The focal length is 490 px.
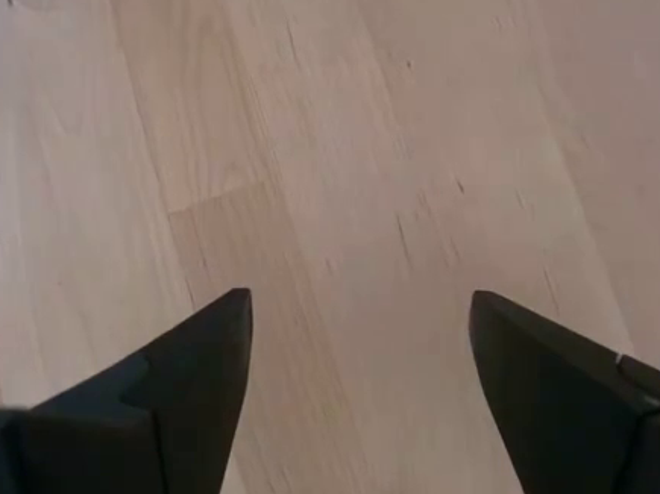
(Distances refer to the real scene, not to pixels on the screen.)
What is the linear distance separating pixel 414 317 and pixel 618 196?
0.255 feet

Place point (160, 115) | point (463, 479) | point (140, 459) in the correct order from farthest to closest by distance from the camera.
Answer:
point (160, 115)
point (463, 479)
point (140, 459)

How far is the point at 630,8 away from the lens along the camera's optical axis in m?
0.17

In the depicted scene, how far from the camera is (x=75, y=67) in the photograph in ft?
0.66

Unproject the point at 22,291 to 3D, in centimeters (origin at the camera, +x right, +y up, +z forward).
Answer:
(-12.9, -1.9, 20.3)

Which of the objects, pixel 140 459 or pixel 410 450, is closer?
pixel 140 459

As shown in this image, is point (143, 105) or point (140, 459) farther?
point (143, 105)

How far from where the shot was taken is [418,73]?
17.7 centimetres

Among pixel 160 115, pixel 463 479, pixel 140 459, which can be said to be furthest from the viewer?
pixel 160 115

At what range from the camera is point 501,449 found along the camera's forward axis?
0.16 metres

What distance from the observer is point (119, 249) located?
195 mm

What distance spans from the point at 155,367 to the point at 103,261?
0.14 metres

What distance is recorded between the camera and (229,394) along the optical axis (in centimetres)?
8.5

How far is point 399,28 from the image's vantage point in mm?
179

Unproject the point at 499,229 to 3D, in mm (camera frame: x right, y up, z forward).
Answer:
(58, 6, 168)

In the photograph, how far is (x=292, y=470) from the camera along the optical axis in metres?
0.18

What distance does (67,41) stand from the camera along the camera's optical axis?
0.668 ft

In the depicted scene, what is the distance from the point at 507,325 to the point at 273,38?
145mm

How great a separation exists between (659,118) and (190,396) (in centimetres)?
17.1

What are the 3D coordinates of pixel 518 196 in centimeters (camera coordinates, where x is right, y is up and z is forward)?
(6.4, 1.7, 16.8)

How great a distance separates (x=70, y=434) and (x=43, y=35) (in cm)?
22.3

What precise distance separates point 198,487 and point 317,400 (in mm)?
108
